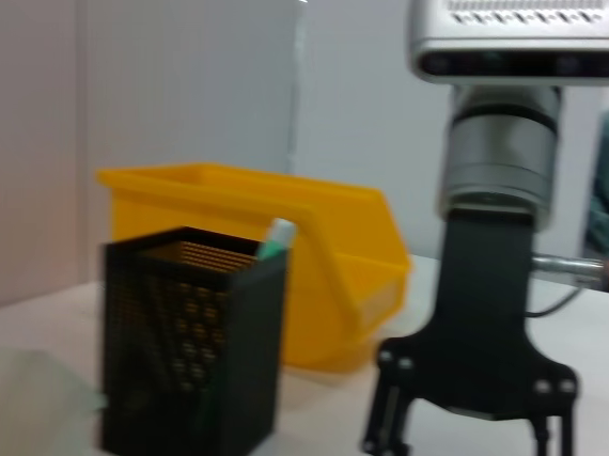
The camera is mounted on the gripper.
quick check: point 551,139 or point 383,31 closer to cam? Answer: point 551,139
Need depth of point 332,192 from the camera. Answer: around 560 millimetres
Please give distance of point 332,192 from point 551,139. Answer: around 281 millimetres
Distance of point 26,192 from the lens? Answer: around 545 millimetres
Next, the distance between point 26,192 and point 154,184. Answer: around 137 millimetres
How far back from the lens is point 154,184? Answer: around 479 millimetres
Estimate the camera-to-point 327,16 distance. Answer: around 905 millimetres
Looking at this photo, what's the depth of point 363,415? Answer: around 407 millimetres
